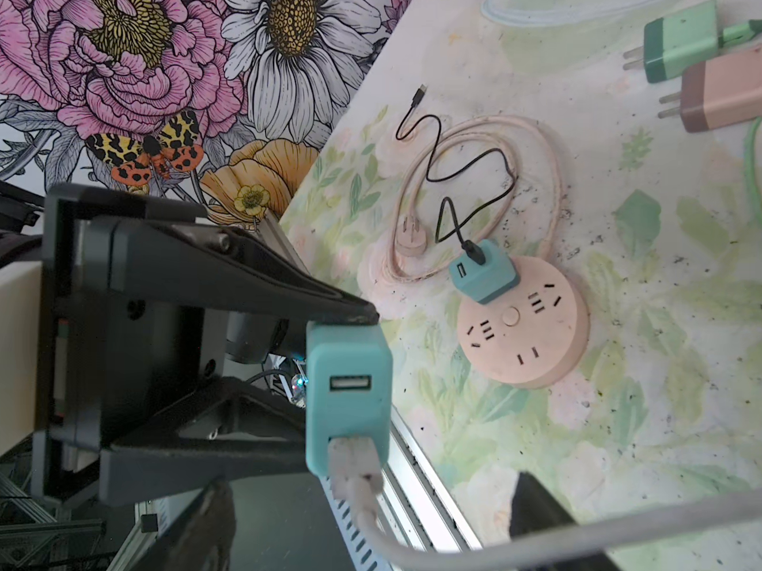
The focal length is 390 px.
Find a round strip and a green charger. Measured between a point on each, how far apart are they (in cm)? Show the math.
Round strip: pixel (524, 328), depth ~ 30.8 cm
Green charger: pixel (679, 38), depth ~ 29.4 cm
Difference across the image ~ 23.8 cm
Depth difference = 30.8 - 29.4 = 1.4 cm
Distance = sqrt(difference across the image**2 + depth difference**2) = sqrt(23.8**2 + 1.4**2) = 23.8 cm
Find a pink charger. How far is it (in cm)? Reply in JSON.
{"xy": [727, 88], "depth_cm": 26.3}
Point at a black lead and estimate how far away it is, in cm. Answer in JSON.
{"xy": [437, 181], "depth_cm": 45.0}
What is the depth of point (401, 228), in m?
0.436
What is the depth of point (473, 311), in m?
0.344
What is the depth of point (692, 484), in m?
0.237
